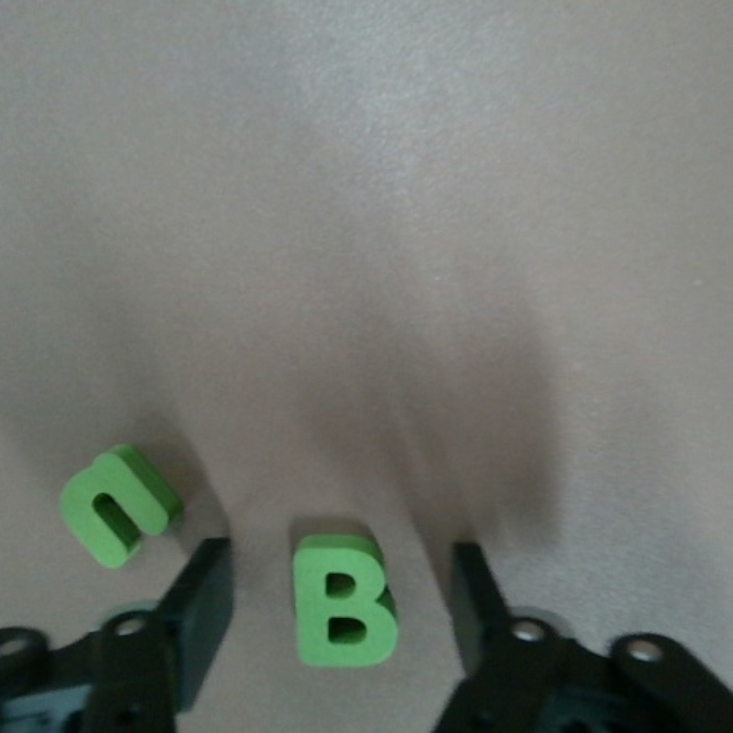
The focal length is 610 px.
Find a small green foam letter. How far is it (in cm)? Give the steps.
Location: (346, 618)
Opposite edges: (342, 535), (349, 665)
Apparent span = sqrt((349 - 342)**2 + (665 - 535)**2) = 130 px
Physical span ~ 3.3 cm
Distance = focal length * physical span / apparent span = 610 * 3.3 / 130 = 15.5 cm
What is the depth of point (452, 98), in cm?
13.5
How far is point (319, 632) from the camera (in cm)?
14.9
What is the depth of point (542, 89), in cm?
13.3
